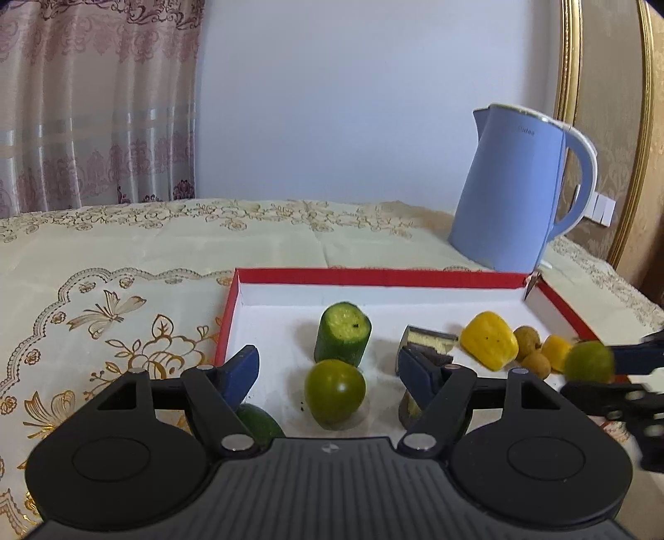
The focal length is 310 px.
Is the fruit at x=335, y=389's width bigger than 8 cm?
Nope.
Please report the distance between the lens and the fruit at x=335, y=389. No need to be exact.
Approx. 16 cm.
